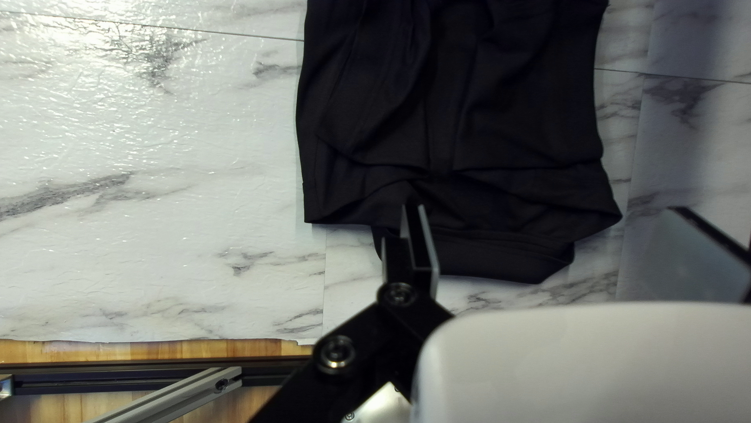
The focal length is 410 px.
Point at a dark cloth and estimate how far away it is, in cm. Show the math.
Location: (447, 122)
Edge pixels: (298, 141), (600, 141)
Apparent size = 600 - 298 = 302 px
Physical size ≈ 27.8 cm
Depth = focal length × physical size / apparent size = 410 × 27.8 / 302 = 37.7 cm
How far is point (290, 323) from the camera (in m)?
0.391
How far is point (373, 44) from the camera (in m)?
0.354
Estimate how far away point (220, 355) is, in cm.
38.9
